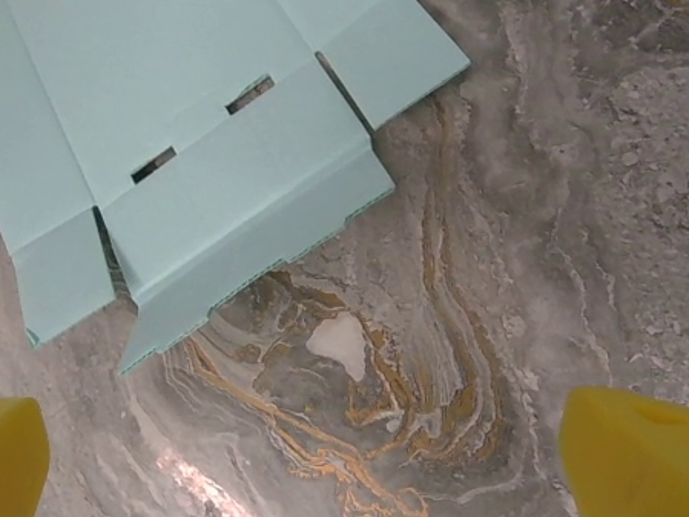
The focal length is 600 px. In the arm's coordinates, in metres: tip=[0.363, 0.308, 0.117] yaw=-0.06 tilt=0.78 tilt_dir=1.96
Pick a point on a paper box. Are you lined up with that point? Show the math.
Paper box: at (187, 25)
Going straight down, the gripper lands at: (430, 382)
Gap right in the picture ≈ -0.086 m
Gap up in the picture ≈ 0.137 m
Picture right, in the arm's axes = (cos(yaw), sin(yaw)) = (cos(-0.06), sin(-0.06)) = (0.998, -0.060)
Picture up, in the arm's axes = (-sin(yaw), cos(yaw)) = (0.060, 0.998)
Move = gap right × picture right + gap up × picture up = -0.086 × (0.998, -0.060) + 0.137 × (0.060, 0.998) = (-0.078, 0.142) m
New position = tip + move = (0.363, 0.308) + (-0.078, 0.142) = (0.285, 0.450) m
Distance to move = √((-0.078)² + 0.142²) = 0.162 m
Lined up (within 0.02 m)? 0.162 ≥ 0.02, so no
